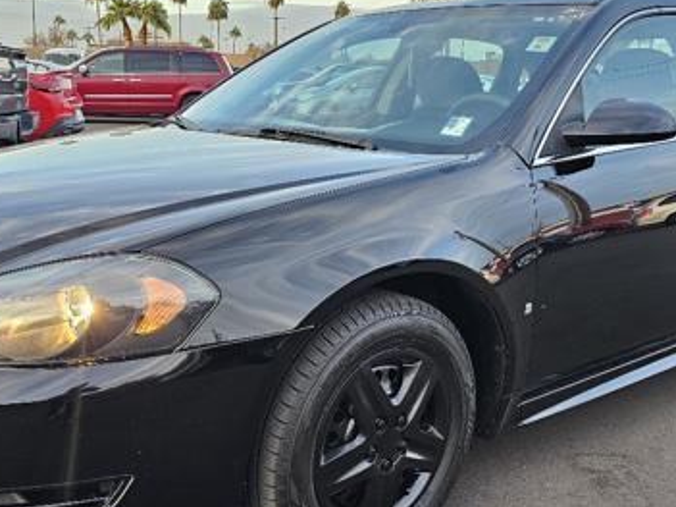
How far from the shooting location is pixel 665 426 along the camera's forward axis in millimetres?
3520

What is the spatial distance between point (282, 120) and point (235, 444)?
147 cm

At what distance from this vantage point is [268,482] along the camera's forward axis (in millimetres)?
2112

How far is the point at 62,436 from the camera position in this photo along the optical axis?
1.82 m

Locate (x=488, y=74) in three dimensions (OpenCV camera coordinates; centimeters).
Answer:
(49, -58, 300)

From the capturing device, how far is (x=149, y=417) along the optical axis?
6.23 ft

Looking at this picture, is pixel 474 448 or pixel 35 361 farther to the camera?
pixel 474 448

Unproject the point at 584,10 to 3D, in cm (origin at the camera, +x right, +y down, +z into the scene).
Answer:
(82, -81, 310)

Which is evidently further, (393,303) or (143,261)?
(393,303)

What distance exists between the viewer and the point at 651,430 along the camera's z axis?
347 cm

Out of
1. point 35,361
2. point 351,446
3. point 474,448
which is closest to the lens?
point 35,361

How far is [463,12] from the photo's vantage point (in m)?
3.39

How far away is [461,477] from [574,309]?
2.26ft

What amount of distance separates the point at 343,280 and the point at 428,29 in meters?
1.53

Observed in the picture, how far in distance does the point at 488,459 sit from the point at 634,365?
0.62 m

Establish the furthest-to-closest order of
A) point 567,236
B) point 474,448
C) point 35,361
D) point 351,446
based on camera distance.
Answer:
point 474,448 > point 567,236 > point 351,446 > point 35,361

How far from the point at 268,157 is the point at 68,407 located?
113 centimetres

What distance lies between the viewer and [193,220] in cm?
211

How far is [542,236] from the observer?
8.73 ft

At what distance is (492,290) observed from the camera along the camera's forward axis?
2.52m

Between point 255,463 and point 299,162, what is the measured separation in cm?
91

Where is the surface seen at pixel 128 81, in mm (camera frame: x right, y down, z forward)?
(-3993, -3246, 17229)
